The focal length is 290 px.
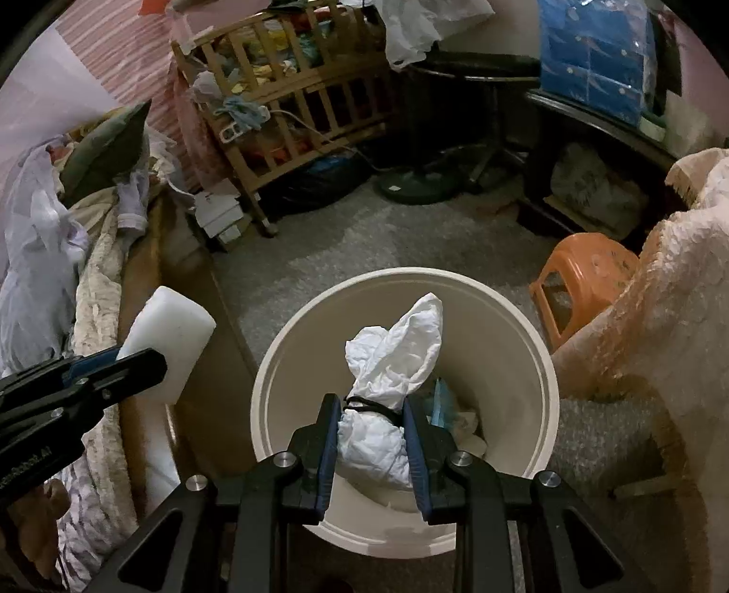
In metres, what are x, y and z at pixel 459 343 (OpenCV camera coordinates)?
(0.115, 0.055, 0.337)

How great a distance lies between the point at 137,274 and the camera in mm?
319

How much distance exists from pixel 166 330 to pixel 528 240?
2.995ft

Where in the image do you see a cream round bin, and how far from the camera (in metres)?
(530, 353), 0.226 metres

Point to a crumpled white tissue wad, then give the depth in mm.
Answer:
(392,386), 112 mm

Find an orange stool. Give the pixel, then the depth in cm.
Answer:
(582, 286), 43.8 cm

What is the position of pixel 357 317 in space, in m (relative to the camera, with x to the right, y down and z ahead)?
(-0.008, 0.023, 0.322)

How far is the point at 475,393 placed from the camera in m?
0.369

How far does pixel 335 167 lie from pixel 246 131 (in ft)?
1.212

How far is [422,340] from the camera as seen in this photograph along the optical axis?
0.119 m

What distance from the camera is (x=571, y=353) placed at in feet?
0.933

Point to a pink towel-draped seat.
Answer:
(673, 324)

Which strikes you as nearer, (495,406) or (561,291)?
(495,406)

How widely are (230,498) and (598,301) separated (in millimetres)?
588

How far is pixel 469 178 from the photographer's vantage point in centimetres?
96.2

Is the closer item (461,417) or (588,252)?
(461,417)

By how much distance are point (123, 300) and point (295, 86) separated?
86.9cm

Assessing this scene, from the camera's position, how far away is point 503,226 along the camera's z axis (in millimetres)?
846

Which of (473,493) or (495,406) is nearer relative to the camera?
(473,493)

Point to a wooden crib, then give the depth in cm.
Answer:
(287, 101), 81.8 cm

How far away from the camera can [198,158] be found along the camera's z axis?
117.4 centimetres

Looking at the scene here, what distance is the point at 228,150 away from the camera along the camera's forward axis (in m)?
0.814
